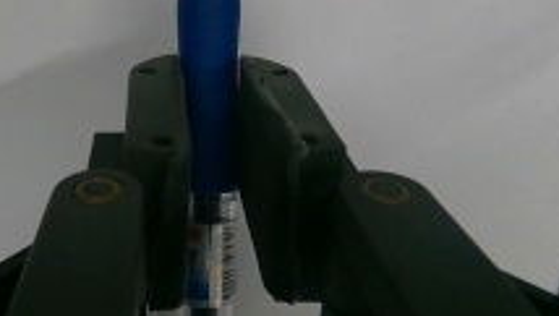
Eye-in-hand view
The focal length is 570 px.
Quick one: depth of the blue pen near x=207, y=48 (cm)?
8.7 cm
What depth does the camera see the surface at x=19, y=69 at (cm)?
11.0 cm
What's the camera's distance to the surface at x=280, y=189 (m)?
0.077 m
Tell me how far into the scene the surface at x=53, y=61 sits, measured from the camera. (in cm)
11.2 cm
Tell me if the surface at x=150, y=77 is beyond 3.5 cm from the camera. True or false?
true
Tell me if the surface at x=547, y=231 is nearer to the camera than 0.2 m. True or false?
true
